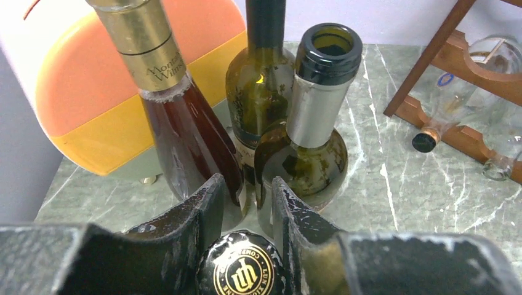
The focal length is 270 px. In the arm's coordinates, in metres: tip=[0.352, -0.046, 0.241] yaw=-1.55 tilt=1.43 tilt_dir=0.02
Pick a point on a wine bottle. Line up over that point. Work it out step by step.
Wine bottle: pixel (301, 153)
Where the gripper would land: (252, 254)
Gap right in the picture ~ 0.034 m
Gap up in the picture ~ 0.028 m
Picture right, in the arm's axes = (cos(yaw), sin(yaw)) = (cos(-1.55), sin(-1.55)) = (0.021, -1.000)
Picture up, in the arm's axes = (-sin(yaw), cos(yaw)) = (1.000, 0.021)
Move = gap right * picture right + gap up * picture up = 0.034 * (0.021, -1.000) + 0.028 * (1.000, 0.021) = (0.029, -0.033) m
New position = tip + move = (0.352, -0.046) + (0.029, -0.033) = (0.381, -0.079) m
Distance to move = sqrt(0.029**2 + (-0.033)**2) = 0.044 m
Already lined up (within 0.02 m)? 0.044 >= 0.02, so no
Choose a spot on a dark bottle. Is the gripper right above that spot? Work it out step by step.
Dark bottle: pixel (194, 144)
Where the gripper would land: (252, 254)
Gap right in the picture ~ -0.040 m
Gap up in the picture ~ 0.037 m
Picture right, in the arm's axes = (cos(yaw), sin(yaw)) = (cos(-1.55), sin(-1.55)) = (0.021, -1.000)
Picture up, in the arm's axes = (-sin(yaw), cos(yaw)) = (1.000, 0.021)
Move = gap right * picture right + gap up * picture up = -0.040 * (0.021, -1.000) + 0.037 * (1.000, 0.021) = (0.036, 0.041) m
New position = tip + move = (0.352, -0.046) + (0.036, 0.041) = (0.388, -0.005) m
Distance to move = sqrt(0.036**2 + 0.041**2) = 0.055 m
Lined up (within 0.02 m)? 0.055 >= 0.02, so no
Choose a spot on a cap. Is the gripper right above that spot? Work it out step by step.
Cap: pixel (423, 141)
Where the gripper would land: (252, 254)
Gap right in the picture ~ 0.235 m
Gap up in the picture ~ 0.140 m
Picture right, in the arm's axes = (cos(yaw), sin(yaw)) = (cos(-1.55), sin(-1.55)) = (0.021, -1.000)
Picture up, in the arm's axes = (-sin(yaw), cos(yaw)) = (1.000, 0.021)
Move = gap right * picture right + gap up * picture up = 0.235 * (0.021, -1.000) + 0.140 * (1.000, 0.021) = (0.145, -0.232) m
New position = tip + move = (0.352, -0.046) + (0.145, -0.232) = (0.497, -0.278) m
Distance to move = sqrt(0.145**2 + (-0.232)**2) = 0.274 m
Lined up (within 0.02 m)? 0.274 >= 0.02, so no
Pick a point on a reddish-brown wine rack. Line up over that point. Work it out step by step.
Reddish-brown wine rack: pixel (444, 55)
Where the gripper would land: (252, 254)
Gap right in the picture ~ 0.236 m
Gap up in the picture ~ 0.212 m
Picture right, in the arm's axes = (cos(yaw), sin(yaw)) = (cos(-1.55), sin(-1.55)) = (0.021, -1.000)
Picture up, in the arm's axes = (-sin(yaw), cos(yaw)) = (1.000, 0.021)
Move = gap right * picture right + gap up * picture up = 0.236 * (0.021, -1.000) + 0.212 * (1.000, 0.021) = (0.217, -0.232) m
New position = tip + move = (0.352, -0.046) + (0.217, -0.232) = (0.569, -0.278) m
Distance to move = sqrt(0.217**2 + (-0.232)**2) = 0.318 m
Already lined up (within 0.02 m)? 0.318 >= 0.02, so no
